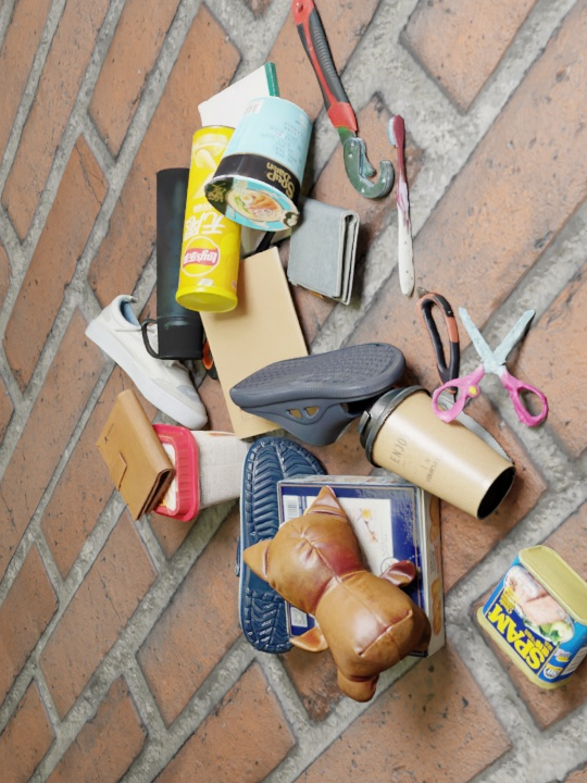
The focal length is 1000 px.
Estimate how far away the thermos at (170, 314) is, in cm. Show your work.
Opposite edges: (182, 168), (177, 360)
Actual span parallel to the image plane ≈ 25.0 cm
Apparent span = √((182 − 177)² + (360 − 168)²) = 192 px
Distance = focal length × actual span ÷ apparent span = 1000 × 25.0 ÷ 192 = 130.2 cm
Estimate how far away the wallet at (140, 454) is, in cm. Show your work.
Opposite edges: (110, 412), (158, 503)
Actual span parallel to the image plane ≈ 12.8 cm
Apparent span = √((158 − 110)² + (503 − 412)²) = 103 px
Distance = focal length × actual span ÷ apparent span = 1000 × 12.8 ÷ 103 = 124.3 cm
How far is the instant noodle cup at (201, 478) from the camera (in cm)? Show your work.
Opposite edges: (183, 427), (183, 521)
Actual span parallel to the image plane ≈ 12.0 cm
Apparent span = 521 − 427 = 94 px
Distance = focal length × actual span ÷ apparent span = 1000 × 12.0 ÷ 94 = 127.7 cm
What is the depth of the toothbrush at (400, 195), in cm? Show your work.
Opposite edges: (395, 115), (407, 296)
Actual span parallel to the image plane ≈ 19.0 cm
Apparent span = √((407 − 395)² + (296 − 115)²) = 181 px
Distance = focal length × actual span ÷ apparent span = 1000 × 19.0 ÷ 181 = 105.0 cm
